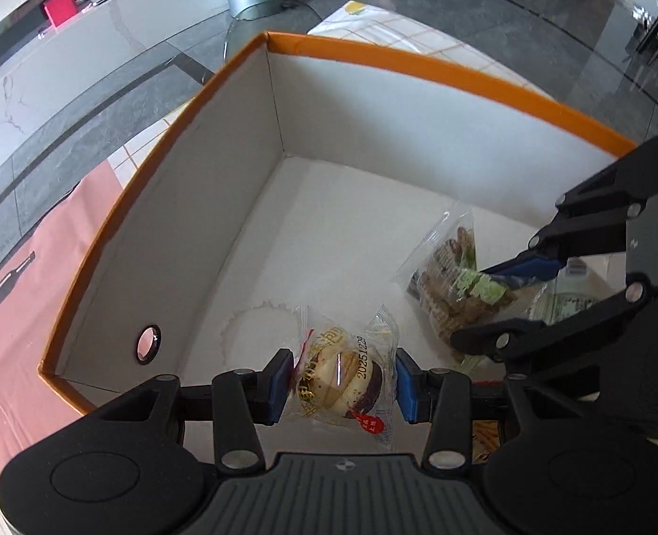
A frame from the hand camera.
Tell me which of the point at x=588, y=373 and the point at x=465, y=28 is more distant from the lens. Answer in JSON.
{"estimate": "point at x=465, y=28"}

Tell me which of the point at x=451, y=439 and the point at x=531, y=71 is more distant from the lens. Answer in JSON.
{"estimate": "point at x=531, y=71"}

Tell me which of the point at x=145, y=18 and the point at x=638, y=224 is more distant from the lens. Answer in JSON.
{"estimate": "point at x=145, y=18"}

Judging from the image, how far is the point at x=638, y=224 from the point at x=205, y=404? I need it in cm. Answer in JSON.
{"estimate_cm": 16.0}

